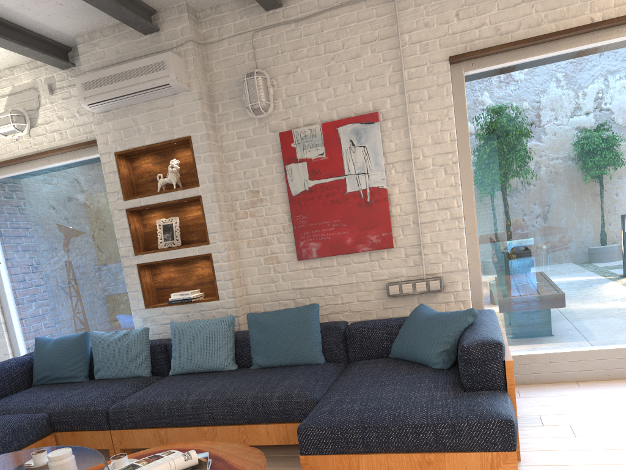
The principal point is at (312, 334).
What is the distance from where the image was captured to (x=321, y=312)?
4184 millimetres

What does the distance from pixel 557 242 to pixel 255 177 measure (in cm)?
226

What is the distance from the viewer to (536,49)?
3.45 metres

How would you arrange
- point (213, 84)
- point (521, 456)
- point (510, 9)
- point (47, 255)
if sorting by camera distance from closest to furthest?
point (521, 456) → point (510, 9) → point (213, 84) → point (47, 255)

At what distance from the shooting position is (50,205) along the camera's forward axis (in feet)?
15.7

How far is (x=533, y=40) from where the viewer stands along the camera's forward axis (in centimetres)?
338

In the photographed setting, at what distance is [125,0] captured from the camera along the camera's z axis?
3.59 metres

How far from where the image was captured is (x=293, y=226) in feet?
13.3

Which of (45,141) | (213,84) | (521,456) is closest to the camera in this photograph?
(521,456)

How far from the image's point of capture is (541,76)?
3.53 meters

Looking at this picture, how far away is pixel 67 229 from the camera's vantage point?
188 inches

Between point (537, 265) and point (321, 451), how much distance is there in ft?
7.31

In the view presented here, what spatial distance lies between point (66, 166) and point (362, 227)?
2700 mm

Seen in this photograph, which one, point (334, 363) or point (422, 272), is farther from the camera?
point (422, 272)

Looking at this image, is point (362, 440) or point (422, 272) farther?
point (422, 272)

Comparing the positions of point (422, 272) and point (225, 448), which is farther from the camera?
point (422, 272)

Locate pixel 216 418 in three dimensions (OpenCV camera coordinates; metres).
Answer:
(-0.58, 0.50, 3.19)

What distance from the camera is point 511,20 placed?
3.42 m

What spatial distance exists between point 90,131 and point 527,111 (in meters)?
3.40

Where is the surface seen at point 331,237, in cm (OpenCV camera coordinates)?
(14, -73, 401)

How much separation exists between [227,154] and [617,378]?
10.8ft

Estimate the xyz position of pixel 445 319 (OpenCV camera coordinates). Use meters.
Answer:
(0.79, -0.09, 3.17)

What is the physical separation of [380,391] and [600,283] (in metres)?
1.96
